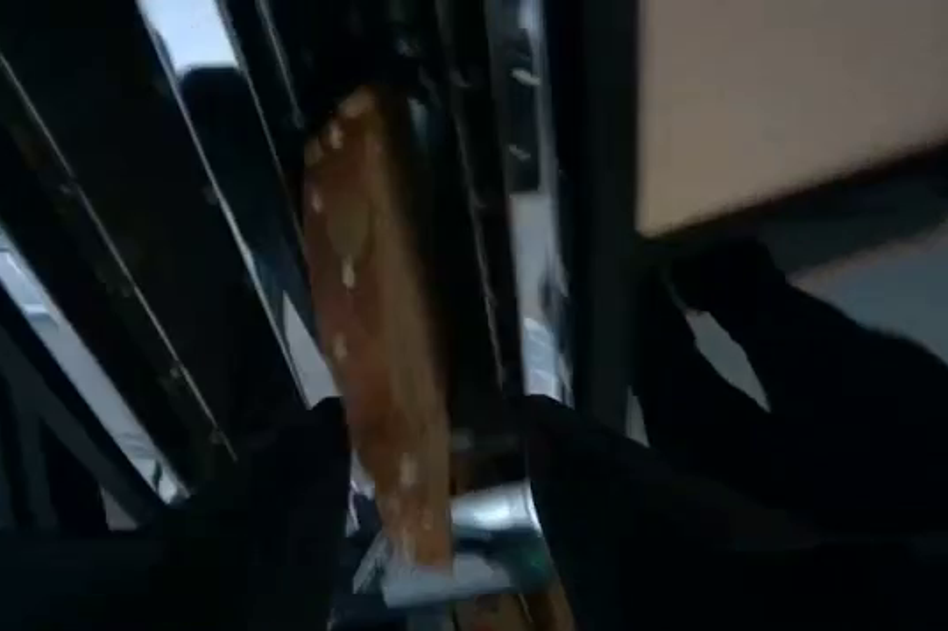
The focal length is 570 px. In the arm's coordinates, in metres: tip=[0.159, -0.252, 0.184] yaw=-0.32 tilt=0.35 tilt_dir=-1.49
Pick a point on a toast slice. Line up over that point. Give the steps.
Toast slice: pixel (372, 301)
Where the gripper would land: (440, 405)
Gap right in the picture: about -0.012 m
Gap up in the picture: about 0.027 m
Picture right, in the arm's axes = (cos(yaw), sin(yaw)) = (cos(-0.32), sin(-0.32)) = (0.949, -0.315)
Picture up, in the arm's axes = (-sin(yaw), cos(yaw)) = (0.315, 0.949)
Move = gap right * picture right + gap up * picture up = -0.012 * (0.949, -0.315) + 0.027 * (0.315, 0.949) = (-0.003, 0.029) m
Goal = tip + move = (0.159, -0.252) + (-0.003, 0.029) = (0.156, -0.223) m
Length of the move = sqrt((-0.003)^2 + 0.029^2) = 0.029 m
Lined up before moving (within 0.02 m)? 0.029 >= 0.02, so no
